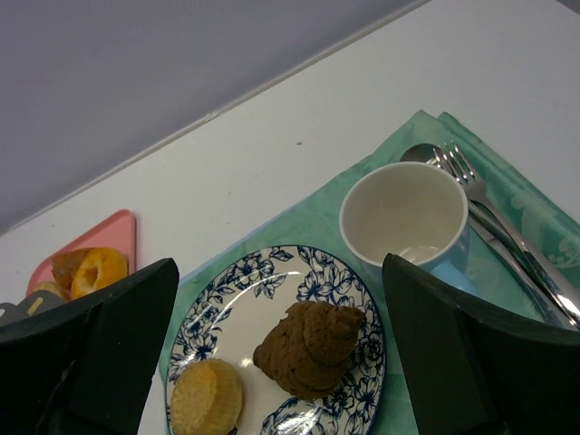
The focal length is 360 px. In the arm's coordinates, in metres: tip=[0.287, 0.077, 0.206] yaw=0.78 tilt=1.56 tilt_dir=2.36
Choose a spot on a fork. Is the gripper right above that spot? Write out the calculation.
Fork: pixel (558, 289)
Spot straight below the gripper: (388, 367)
Offset right in the image ~ 0.123 m
Offset up in the image ~ 0.039 m
Image right, in the arm's axes = (cos(yaw), sin(yaw)) = (cos(0.78), sin(0.78)) = (0.711, 0.703)
Image up, in the arm's axes = (-sin(yaw), cos(yaw)) = (-0.703, 0.711)
Move = offset right * image right + offset up * image up = 0.123 * (0.711, 0.703) + 0.039 * (-0.703, 0.711) = (0.060, 0.114) m
Target = tip + move = (0.287, 0.077) + (0.060, 0.114) = (0.347, 0.191) m
Distance to move = sqrt(0.060**2 + 0.114**2) = 0.129 m
Lined up (within 0.02 m)? 0.129 >= 0.02, so no
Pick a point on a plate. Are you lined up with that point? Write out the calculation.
Plate: pixel (242, 304)
Spot straight below the gripper: (388, 367)
Offset right in the image ~ -0.140 m
Offset up in the image ~ 0.086 m
Image right, in the arm's axes = (cos(yaw), sin(yaw)) = (cos(0.78), sin(0.78)) = (0.711, 0.703)
Image up, in the arm's axes = (-sin(yaw), cos(yaw)) = (-0.703, 0.711)
Move = offset right * image right + offset up * image up = -0.140 * (0.711, 0.703) + 0.086 * (-0.703, 0.711) = (-0.160, -0.037) m
Target = tip + move = (0.287, 0.077) + (-0.160, -0.037) = (0.127, 0.040) m
Distance to move = sqrt((-0.160)**2 + (-0.037)**2) = 0.164 m
Lined up (within 0.02 m)? 0.164 >= 0.02, so no
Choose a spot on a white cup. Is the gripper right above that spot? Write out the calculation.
White cup: pixel (405, 210)
Spot straight below the gripper: (388, 367)
Offset right in the image ~ 0.042 m
Offset up in the image ~ 0.105 m
Image right, in the arm's axes = (cos(yaw), sin(yaw)) = (cos(0.78), sin(0.78)) = (0.711, 0.703)
Image up, in the arm's axes = (-sin(yaw), cos(yaw)) = (-0.703, 0.711)
Move = offset right * image right + offset up * image up = 0.042 * (0.711, 0.703) + 0.105 * (-0.703, 0.711) = (-0.044, 0.104) m
Target = tip + move = (0.287, 0.077) + (-0.044, 0.104) = (0.243, 0.181) m
Distance to move = sqrt((-0.044)**2 + 0.104**2) = 0.113 m
Lined up (within 0.02 m)? 0.113 >= 0.02, so no
